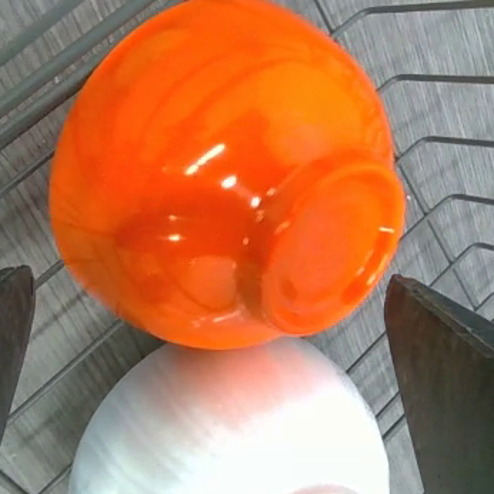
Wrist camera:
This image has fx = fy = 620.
**Question:** Which is nearer to the camera, would you say: the orange bowl at (229, 170) or the white bowl at (237, 443)?
**Answer:** The orange bowl

**Question:** Estimate the orange bowl at (229, 170)'s real width, not how big it looks in the image.
**Answer:** 9.7 centimeters

